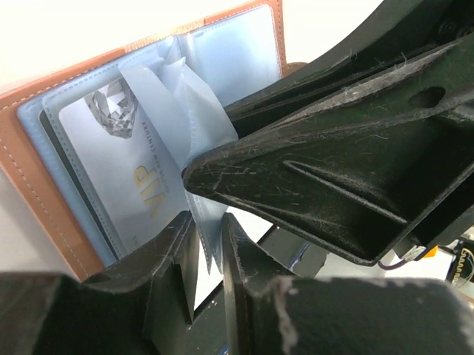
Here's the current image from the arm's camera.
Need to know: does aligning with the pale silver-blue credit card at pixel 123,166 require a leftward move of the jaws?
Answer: yes
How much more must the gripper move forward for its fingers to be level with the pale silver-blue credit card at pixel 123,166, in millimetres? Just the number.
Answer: 9
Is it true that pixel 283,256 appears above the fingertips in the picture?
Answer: no
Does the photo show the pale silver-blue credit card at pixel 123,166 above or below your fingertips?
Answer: above
